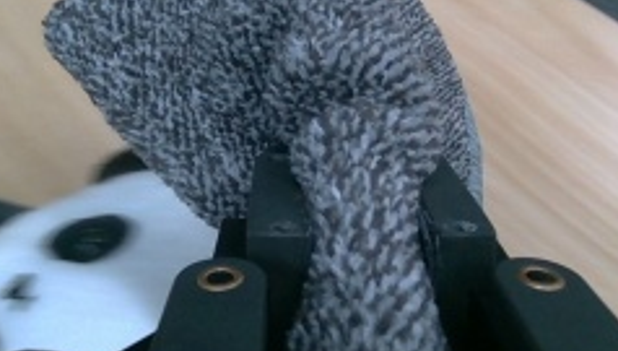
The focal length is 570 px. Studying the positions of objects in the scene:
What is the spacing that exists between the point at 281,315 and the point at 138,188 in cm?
14.3

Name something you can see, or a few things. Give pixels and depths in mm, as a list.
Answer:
- panda [63, 261]: 180 mm
- cloth [271, 11]: 94 mm

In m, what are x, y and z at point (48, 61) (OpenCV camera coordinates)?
(-0.156, -0.069, 0.332)

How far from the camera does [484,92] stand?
0.33 meters

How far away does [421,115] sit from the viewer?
0.09 m

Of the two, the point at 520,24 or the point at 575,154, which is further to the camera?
the point at 520,24

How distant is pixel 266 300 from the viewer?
68 mm

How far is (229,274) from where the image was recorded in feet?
0.24

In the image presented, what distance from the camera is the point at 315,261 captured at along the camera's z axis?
77 mm

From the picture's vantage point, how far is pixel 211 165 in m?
0.10

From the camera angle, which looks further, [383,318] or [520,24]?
[520,24]

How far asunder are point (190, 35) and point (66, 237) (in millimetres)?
117

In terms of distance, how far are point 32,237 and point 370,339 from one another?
15.6 centimetres

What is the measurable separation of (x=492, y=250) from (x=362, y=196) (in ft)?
0.06

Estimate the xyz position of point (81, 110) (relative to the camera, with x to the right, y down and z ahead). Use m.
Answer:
(-0.130, -0.037, 0.318)

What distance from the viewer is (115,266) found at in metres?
0.18

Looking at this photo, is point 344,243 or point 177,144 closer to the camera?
point 344,243

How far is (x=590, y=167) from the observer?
307 millimetres
